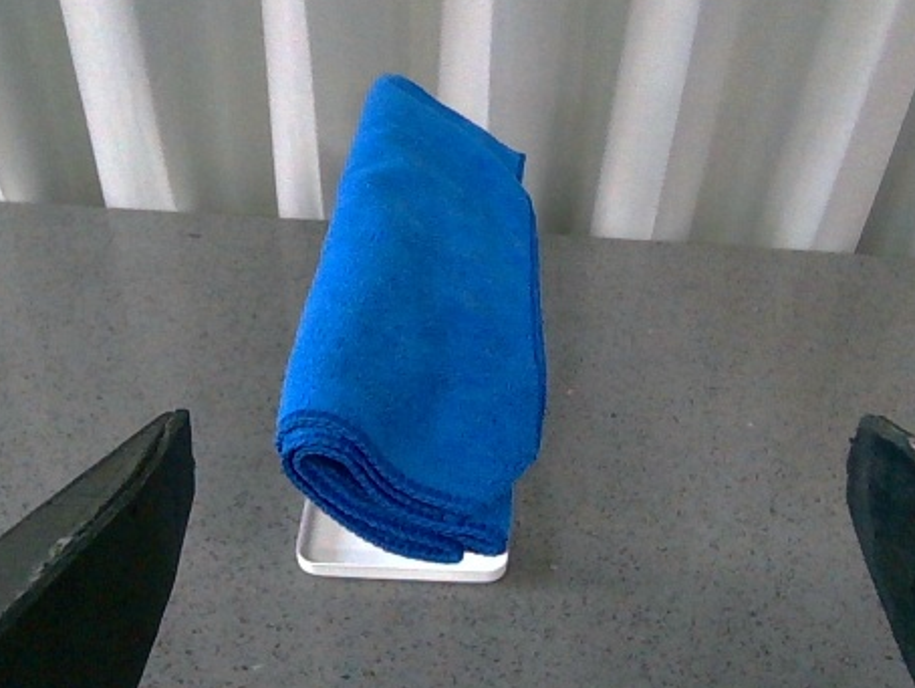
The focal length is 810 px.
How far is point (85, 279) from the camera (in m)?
0.619
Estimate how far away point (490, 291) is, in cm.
39.0
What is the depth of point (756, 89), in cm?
67.3
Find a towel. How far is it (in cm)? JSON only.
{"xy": [412, 400], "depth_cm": 31.6}
